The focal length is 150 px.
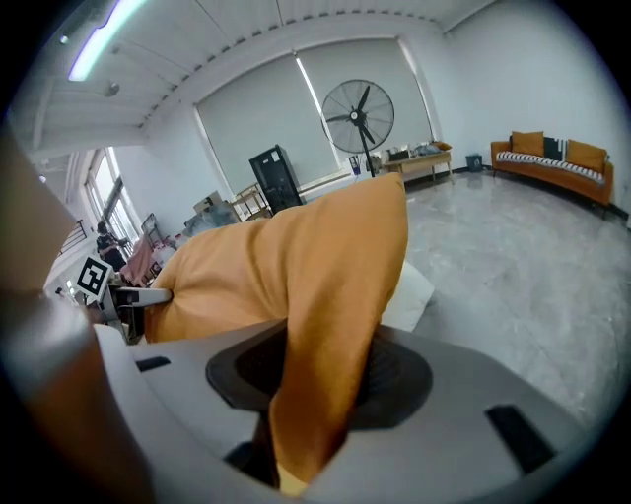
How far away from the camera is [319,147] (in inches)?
77.42

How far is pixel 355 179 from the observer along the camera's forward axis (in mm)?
2066

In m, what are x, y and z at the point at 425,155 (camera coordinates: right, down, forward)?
(1.376, -1.243, 1.499)

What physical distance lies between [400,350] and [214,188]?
2.81 m

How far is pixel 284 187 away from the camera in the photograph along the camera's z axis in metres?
1.64

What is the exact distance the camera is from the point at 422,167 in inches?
58.05

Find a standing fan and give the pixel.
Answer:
[362, 114]

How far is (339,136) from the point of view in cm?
141.9

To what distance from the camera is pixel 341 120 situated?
4.278ft

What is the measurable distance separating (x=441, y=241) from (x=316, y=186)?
6.289 ft

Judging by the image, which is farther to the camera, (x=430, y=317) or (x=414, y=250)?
(x=414, y=250)

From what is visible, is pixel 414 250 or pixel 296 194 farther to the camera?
pixel 296 194

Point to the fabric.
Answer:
(330, 335)

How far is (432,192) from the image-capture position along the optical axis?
1596mm

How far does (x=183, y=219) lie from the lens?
2173 mm

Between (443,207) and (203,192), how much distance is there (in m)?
3.29

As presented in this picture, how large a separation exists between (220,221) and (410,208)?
93.40 inches

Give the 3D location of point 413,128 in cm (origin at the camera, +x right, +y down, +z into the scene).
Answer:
(152.6, -198.6, 177.1)

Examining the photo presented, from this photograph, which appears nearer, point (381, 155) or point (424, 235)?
point (424, 235)
